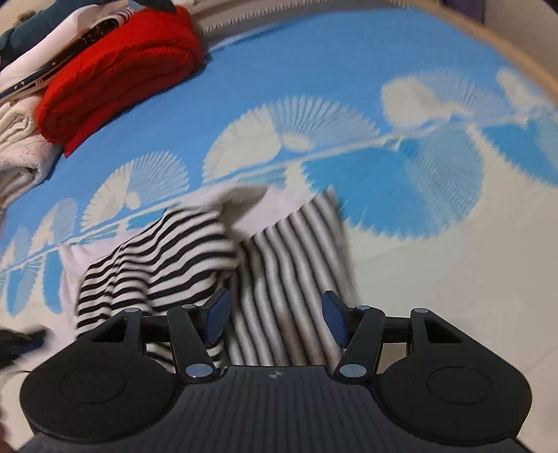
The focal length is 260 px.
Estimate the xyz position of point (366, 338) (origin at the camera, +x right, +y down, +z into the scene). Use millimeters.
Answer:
(28, 32, 73)

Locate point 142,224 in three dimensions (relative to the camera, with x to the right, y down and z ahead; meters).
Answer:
(-0.217, -0.018, 0.387)

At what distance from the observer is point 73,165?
59.3 cm

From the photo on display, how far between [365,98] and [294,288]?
1.125 feet

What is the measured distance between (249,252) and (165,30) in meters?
0.68

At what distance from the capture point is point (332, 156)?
1.125 feet

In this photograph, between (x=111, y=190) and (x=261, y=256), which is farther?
(x=111, y=190)

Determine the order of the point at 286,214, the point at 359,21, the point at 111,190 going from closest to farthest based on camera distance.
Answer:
the point at 286,214 → the point at 111,190 → the point at 359,21

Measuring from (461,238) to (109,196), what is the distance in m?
0.59

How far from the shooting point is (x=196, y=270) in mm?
232

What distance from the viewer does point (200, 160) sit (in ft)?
1.36

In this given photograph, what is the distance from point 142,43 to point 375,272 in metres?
0.72

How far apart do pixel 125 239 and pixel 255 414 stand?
1.356 ft

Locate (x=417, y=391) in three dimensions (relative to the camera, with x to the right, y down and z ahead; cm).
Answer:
(3.3, 3.6, 4.6)

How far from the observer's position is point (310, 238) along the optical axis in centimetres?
26.7

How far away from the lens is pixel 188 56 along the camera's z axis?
1.821 ft

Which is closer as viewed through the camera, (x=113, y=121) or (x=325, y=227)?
(x=325, y=227)

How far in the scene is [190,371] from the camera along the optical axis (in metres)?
0.06

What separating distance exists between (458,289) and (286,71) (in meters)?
0.52

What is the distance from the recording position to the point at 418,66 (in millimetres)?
399

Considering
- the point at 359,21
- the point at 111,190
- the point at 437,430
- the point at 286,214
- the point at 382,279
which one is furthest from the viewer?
the point at 359,21

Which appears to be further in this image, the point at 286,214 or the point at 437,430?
the point at 286,214

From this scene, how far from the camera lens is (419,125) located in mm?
329
